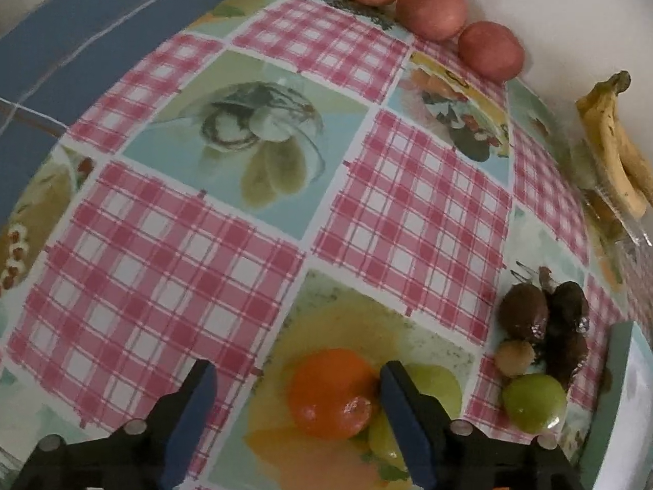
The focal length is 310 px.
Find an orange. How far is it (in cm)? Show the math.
Location: (333, 392)
Edges: (286, 388), (374, 399)
Size in the image = sqrt((374 - 286)^2 + (399 - 388)^2) = 89 px
Actual size ≈ 3.5 cm
Depth = focal length * actual size / size in the image = 310 * 3.5 / 89 = 12.2 cm
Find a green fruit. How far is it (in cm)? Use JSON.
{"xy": [534, 403], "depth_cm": 13.2}
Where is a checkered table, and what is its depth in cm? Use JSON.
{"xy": [166, 259], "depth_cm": 14.0}
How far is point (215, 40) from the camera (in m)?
0.18
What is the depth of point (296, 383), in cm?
11.8
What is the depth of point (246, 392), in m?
0.13
